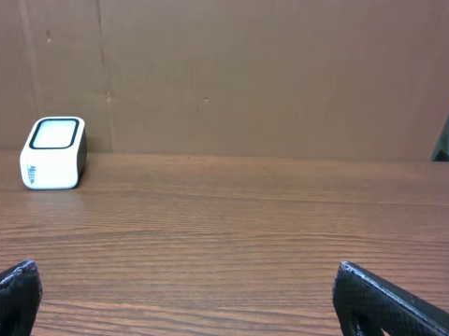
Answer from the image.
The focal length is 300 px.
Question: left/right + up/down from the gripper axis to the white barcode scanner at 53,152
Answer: Left by 21.3 cm / down by 10.9 cm

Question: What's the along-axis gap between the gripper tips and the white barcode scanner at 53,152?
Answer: 37.6 cm

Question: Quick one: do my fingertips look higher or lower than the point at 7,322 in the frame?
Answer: Higher

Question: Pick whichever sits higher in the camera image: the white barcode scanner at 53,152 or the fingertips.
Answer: The white barcode scanner at 53,152

